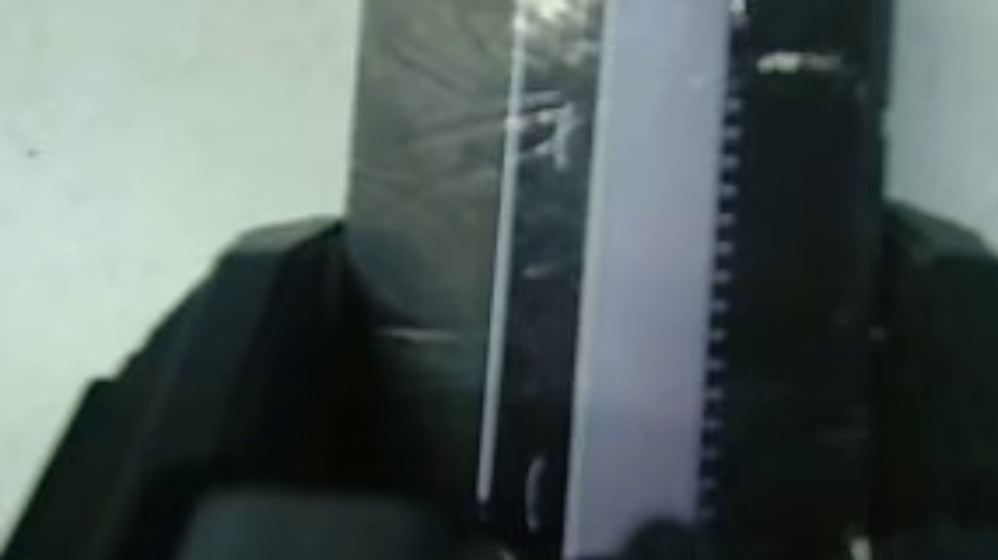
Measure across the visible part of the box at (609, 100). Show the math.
Real size ~ 5.0 cm
Opposite edges: (357, 88), (882, 114)
Size in the image = sqrt((882 - 357)**2 + (114 - 88)**2) = 526 px
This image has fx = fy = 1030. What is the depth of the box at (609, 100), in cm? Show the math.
Distance = focal length * real size / size in the image = 1030 * 5.0 / 526 = 9.8 cm
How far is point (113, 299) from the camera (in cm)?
12.3
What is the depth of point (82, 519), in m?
0.07
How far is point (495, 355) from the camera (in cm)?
9.5
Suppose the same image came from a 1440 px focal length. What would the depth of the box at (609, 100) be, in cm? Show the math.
Distance = focal length * real size / size in the image = 1440 * 5.0 / 526 = 13.7 cm
